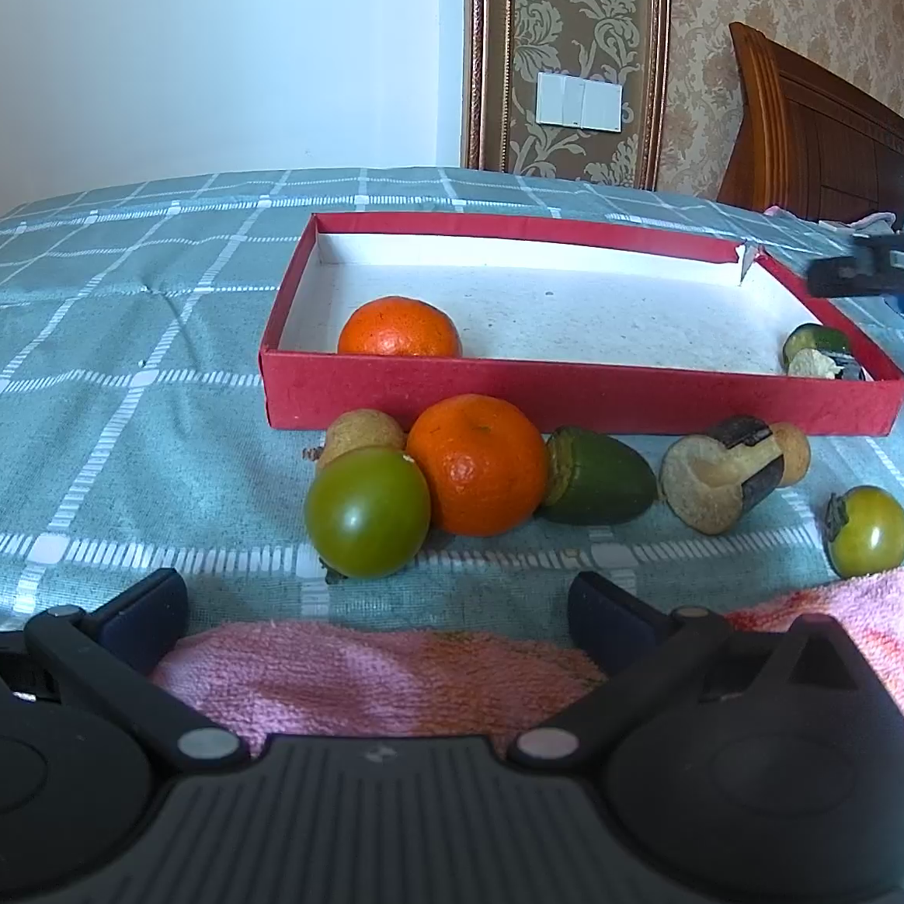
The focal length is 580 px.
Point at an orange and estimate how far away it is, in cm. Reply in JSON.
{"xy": [398, 326], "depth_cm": 20.2}
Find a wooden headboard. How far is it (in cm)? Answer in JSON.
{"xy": [814, 124], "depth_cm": 88.4}
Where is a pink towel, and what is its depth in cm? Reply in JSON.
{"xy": [379, 672], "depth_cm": 11.8}
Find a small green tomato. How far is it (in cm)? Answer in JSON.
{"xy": [867, 531], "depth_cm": 13.9}
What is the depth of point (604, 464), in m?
0.169
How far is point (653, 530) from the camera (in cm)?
17.5
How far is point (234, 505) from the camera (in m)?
0.184
